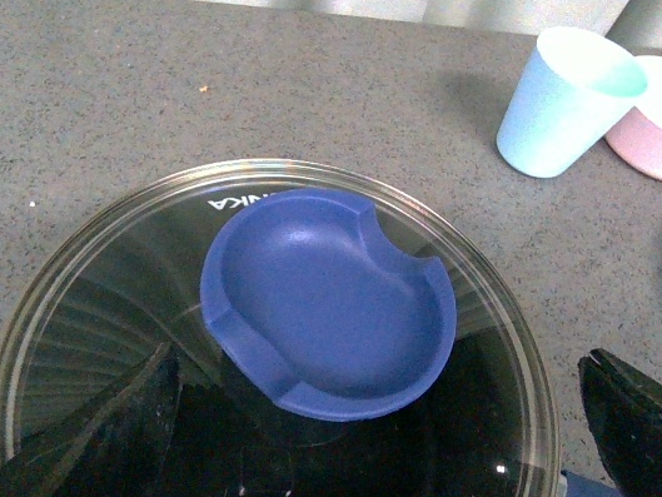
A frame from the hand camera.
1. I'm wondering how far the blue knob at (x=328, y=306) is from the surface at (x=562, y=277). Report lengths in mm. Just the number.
246
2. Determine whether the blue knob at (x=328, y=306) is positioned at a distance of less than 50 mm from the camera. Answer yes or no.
no
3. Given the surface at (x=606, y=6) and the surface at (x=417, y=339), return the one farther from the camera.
surface at (x=606, y=6)
